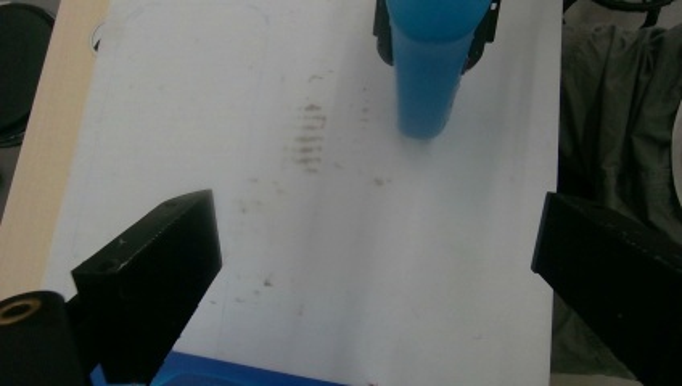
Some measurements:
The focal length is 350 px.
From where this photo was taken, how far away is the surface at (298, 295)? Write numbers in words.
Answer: Thirty-three centimetres
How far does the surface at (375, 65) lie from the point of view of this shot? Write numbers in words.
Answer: Thirty-six centimetres
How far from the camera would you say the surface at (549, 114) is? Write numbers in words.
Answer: Thirty-three centimetres
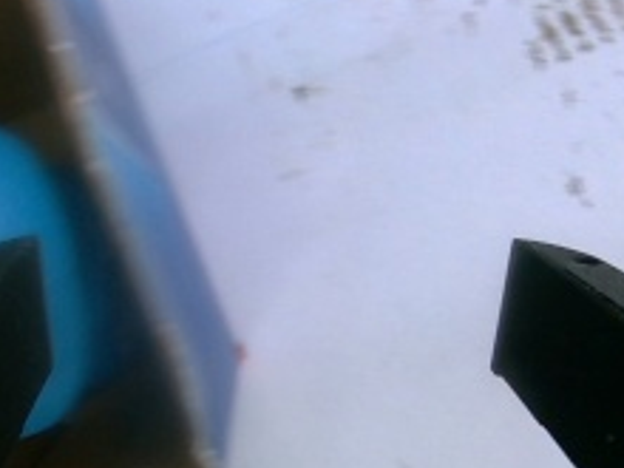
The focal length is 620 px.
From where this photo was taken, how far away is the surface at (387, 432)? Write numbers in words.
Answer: Thirty-two centimetres
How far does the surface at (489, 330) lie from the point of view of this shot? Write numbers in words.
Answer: Thirty-three centimetres
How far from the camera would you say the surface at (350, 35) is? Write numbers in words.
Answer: Thirty-two centimetres
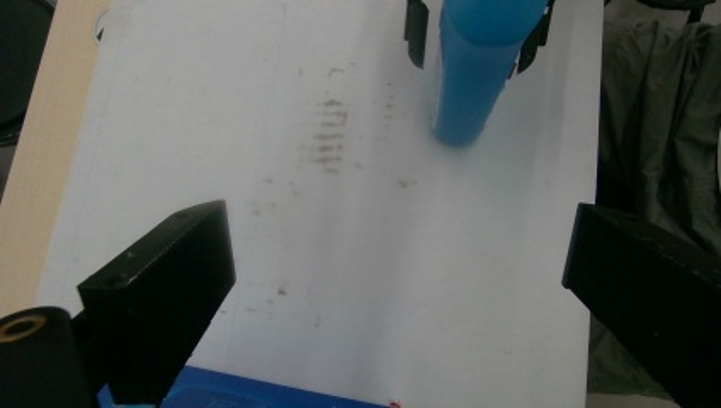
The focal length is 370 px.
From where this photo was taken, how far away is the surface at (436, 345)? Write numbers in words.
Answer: Thirty-one centimetres
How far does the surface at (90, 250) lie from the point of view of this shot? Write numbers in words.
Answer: Thirty-six centimetres
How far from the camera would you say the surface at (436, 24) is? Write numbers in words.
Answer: Thirty-five centimetres
